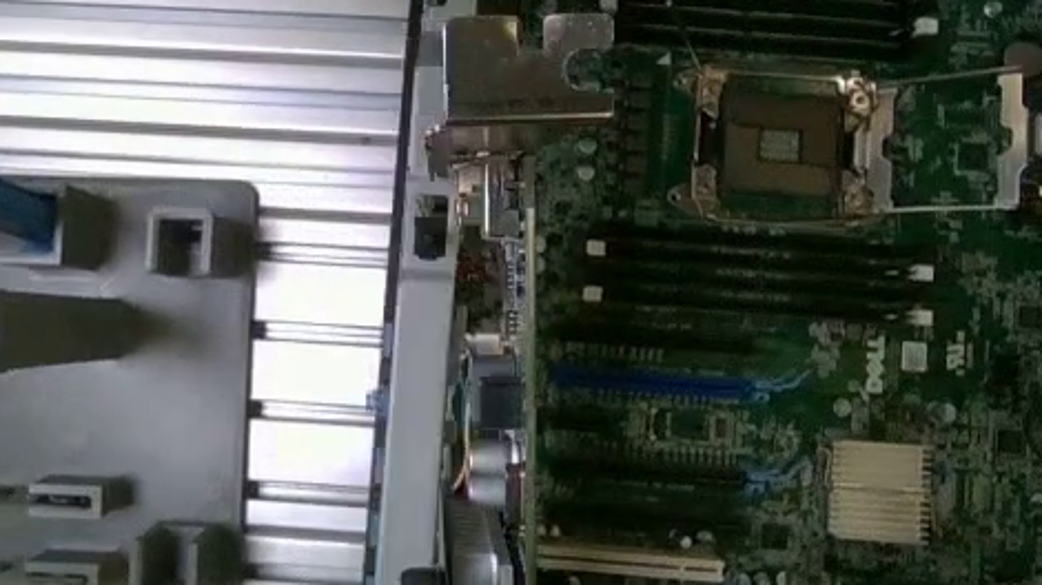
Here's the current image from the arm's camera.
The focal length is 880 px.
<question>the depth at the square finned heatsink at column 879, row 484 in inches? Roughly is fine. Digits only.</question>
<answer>15</answer>
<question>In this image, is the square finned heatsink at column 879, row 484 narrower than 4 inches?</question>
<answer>yes</answer>
